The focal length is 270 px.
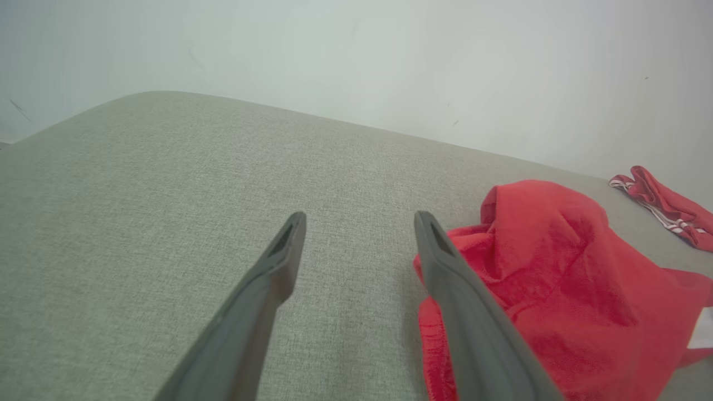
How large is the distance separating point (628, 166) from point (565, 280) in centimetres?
80.4

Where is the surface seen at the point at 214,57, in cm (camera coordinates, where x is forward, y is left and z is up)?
(55.5, 30.1, 32.7)

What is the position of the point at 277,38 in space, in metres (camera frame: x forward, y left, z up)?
(0.539, 0.162, 0.353)

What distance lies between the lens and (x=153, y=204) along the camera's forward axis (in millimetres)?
216

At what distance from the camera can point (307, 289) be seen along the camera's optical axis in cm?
18.9

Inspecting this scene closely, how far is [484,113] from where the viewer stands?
2.055 feet

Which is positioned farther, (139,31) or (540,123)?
(540,123)

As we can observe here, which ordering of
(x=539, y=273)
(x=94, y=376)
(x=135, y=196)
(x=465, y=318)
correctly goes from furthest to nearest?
1. (x=135, y=196)
2. (x=539, y=273)
3. (x=94, y=376)
4. (x=465, y=318)

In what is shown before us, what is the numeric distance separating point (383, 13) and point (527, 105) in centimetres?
38.8

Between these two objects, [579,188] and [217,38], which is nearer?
[579,188]

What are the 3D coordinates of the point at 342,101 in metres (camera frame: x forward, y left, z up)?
(0.612, 0.032, 0.252)

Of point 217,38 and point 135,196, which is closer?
point 135,196

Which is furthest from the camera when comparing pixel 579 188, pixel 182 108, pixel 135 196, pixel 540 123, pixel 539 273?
pixel 540 123

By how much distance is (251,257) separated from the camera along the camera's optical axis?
197mm

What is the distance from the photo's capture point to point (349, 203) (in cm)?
26.0

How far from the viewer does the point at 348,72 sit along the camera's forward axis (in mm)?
577

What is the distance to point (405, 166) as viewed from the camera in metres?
0.34

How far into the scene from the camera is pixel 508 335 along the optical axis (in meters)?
0.06

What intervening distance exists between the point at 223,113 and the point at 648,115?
0.94 m

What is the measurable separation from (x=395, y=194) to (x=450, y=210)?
0.06m

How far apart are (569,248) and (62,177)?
42.2 centimetres

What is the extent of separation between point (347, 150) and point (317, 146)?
38 millimetres

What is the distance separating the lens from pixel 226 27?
20.70 inches
